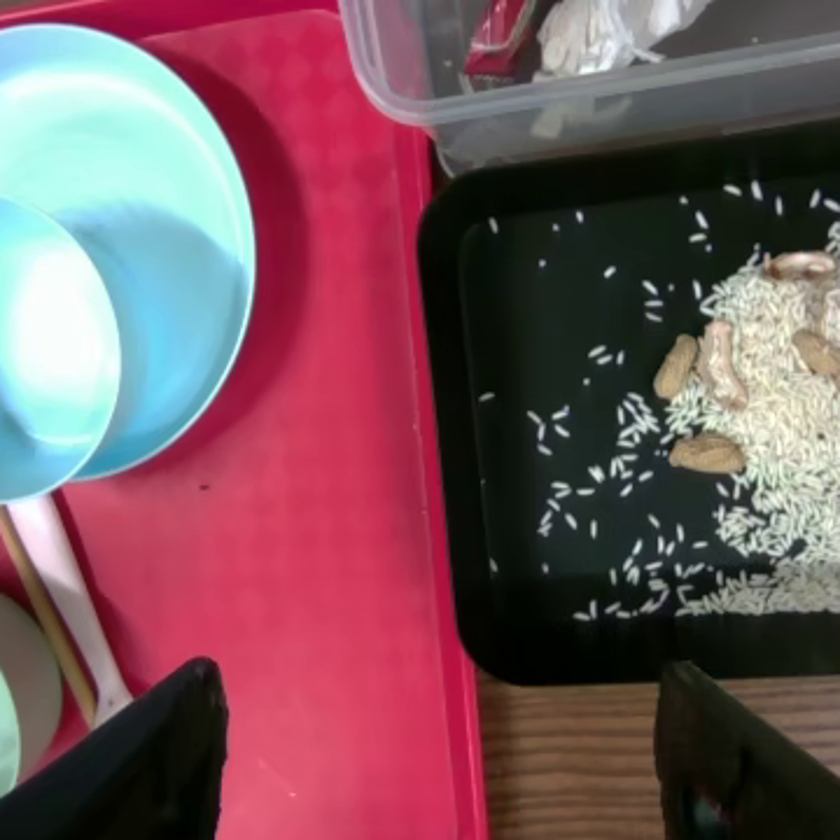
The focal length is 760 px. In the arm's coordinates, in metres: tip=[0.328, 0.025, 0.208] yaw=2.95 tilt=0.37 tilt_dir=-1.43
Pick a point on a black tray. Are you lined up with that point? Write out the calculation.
Black tray: pixel (472, 467)
Where the gripper would land: (507, 463)
Offset right in the image ~ -0.014 m
Offset up in the image ~ -0.002 m
Image right, in the arm's axes = (cos(yaw), sin(yaw)) = (cos(2.95), sin(2.95)) = (-0.982, 0.190)
Image up, in the arm's axes = (-sin(yaw), cos(yaw)) = (-0.190, -0.982)
Move = offset right * image right + offset up * image up = -0.014 * (-0.982, 0.190) + (-0.002) * (-0.190, -0.982) = (0.014, -0.001) m
Goal = tip + move = (0.328, 0.025) + (0.014, -0.001) = (0.342, 0.024) m
Length of the move = sqrt(0.014**2 + (-0.001)**2) = 0.014 m
Lined up (within 0.02 m)? 0.014 < 0.02, so yes
